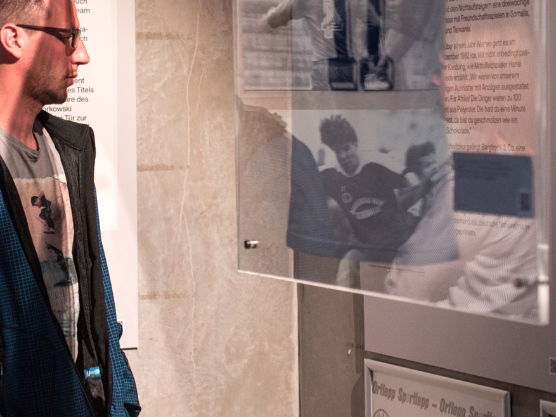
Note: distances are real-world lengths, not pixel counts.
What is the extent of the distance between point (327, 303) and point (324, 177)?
1.22 meters

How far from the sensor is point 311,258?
2.13 meters

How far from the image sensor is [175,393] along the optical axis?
10.6 feet

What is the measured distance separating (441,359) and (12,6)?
1.51 m

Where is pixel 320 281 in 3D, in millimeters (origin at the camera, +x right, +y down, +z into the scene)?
(90, 155, 2121)

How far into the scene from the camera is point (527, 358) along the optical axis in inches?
101

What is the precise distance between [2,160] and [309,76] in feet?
2.47

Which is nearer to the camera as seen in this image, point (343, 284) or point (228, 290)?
point (343, 284)

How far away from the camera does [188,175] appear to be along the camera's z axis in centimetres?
318

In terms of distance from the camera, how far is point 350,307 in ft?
10.3

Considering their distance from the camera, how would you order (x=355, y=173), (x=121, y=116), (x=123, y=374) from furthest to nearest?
(x=121, y=116) → (x=123, y=374) → (x=355, y=173)

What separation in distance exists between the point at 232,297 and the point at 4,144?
115cm

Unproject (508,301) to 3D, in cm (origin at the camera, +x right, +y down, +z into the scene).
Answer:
(40, 16, 173)

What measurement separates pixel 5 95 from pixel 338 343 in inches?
55.0

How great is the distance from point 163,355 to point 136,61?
0.95 m

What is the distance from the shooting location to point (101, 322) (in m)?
2.44

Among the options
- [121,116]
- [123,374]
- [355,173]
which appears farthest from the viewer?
[121,116]

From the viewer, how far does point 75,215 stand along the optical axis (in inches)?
97.6

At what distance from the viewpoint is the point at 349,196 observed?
2.04 meters

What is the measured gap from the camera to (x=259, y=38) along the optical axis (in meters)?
2.18

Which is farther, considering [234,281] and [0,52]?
[234,281]

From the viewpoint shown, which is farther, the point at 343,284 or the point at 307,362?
the point at 307,362

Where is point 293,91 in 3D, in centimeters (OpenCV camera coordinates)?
(3, -25, 213)
